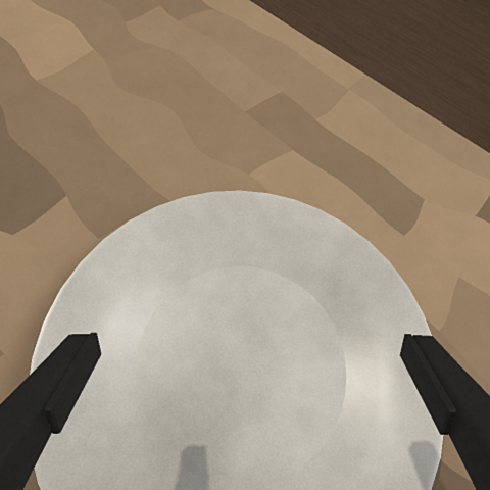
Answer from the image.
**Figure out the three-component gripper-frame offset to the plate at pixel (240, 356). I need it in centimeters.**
0.6 centimeters to the left, then 6.2 centimeters down, then 6.2 centimeters forward

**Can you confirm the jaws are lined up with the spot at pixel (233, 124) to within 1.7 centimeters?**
no

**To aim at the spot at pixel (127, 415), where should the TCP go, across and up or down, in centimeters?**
5.9 centimeters to the left, then 7.2 centimeters down

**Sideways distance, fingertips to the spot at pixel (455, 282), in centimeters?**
13.1 centimeters to the right

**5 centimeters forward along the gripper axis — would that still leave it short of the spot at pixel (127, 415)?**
no

